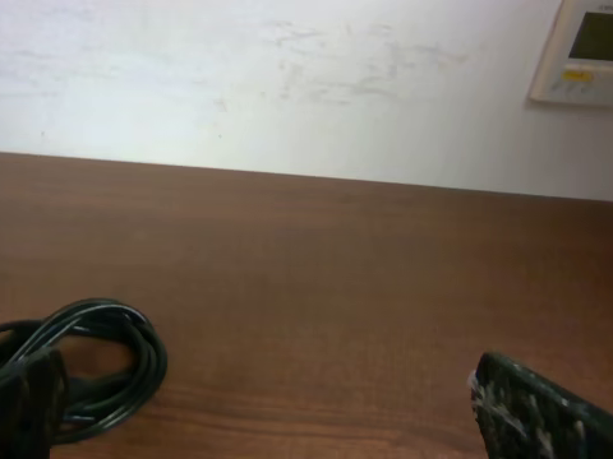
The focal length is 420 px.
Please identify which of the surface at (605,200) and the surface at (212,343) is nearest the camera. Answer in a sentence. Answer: The surface at (212,343) is nearer.
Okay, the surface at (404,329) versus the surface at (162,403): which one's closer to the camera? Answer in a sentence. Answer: The surface at (162,403) is nearer the lens.
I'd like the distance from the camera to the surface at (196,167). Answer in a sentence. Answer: The surface at (196,167) sits about 24.6 in away.
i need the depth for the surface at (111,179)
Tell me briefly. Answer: About 21.9 in from the camera.
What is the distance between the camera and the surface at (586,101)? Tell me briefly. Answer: Maybe 23.4 in.
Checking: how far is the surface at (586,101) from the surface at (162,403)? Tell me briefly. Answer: Best guess: 25.5 in.
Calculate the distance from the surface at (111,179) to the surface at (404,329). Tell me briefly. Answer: Best guess: 17.0 in.
